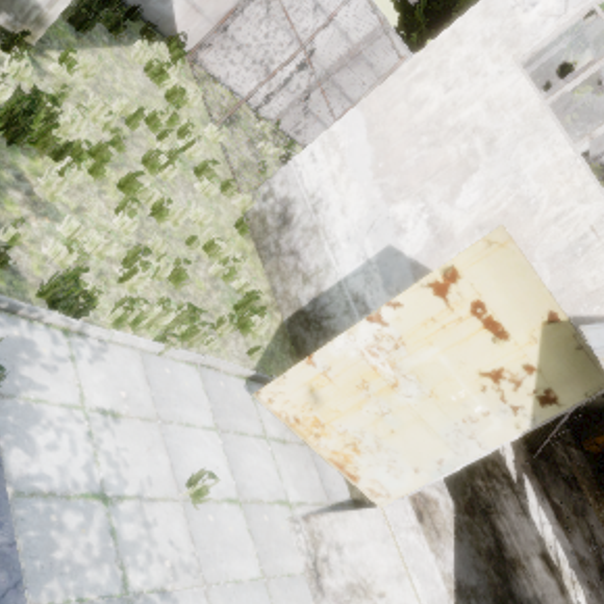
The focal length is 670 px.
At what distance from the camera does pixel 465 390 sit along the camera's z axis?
28.1 ft

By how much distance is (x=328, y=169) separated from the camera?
40.3ft

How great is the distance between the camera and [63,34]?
11.7 meters

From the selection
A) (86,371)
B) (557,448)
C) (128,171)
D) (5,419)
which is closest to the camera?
(5,419)

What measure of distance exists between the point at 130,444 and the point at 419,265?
547cm

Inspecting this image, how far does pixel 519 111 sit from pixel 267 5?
24.1ft

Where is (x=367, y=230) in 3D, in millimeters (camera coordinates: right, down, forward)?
(1143, -1137, 11416)

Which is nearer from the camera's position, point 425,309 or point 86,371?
point 86,371

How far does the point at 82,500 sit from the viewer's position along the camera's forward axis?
6283mm

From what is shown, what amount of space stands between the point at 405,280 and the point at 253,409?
324 centimetres

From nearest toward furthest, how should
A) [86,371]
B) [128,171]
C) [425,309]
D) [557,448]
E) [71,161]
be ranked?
[86,371], [425,309], [71,161], [128,171], [557,448]

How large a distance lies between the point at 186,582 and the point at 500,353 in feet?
15.1

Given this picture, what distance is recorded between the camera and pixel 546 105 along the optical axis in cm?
1027

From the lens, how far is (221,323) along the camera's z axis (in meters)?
9.90

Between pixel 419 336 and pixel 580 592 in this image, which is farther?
pixel 580 592

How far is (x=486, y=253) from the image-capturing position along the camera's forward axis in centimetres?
759

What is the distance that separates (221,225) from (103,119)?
254cm

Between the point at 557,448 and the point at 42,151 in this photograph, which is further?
the point at 557,448

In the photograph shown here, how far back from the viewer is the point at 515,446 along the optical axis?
18096 mm

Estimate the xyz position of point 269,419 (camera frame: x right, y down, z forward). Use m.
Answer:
(-0.45, 1.76, 9.68)

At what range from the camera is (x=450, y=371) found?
8.43 m

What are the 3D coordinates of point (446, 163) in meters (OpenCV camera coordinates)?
(2.34, -2.13, 10.85)

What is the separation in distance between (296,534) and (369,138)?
687 centimetres
